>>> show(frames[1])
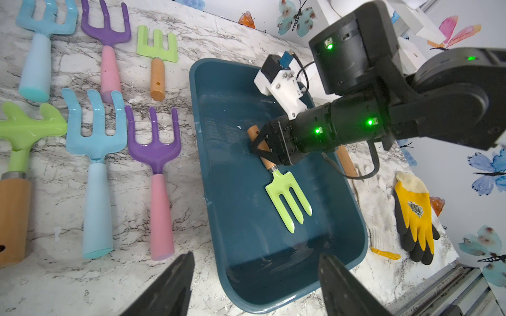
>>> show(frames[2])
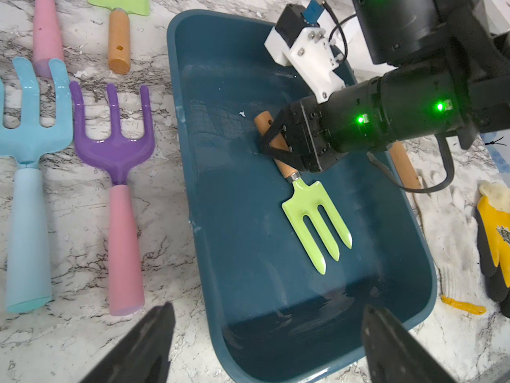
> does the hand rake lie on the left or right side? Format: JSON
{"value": "left"}
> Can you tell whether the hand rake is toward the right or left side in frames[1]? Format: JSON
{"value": "left"}
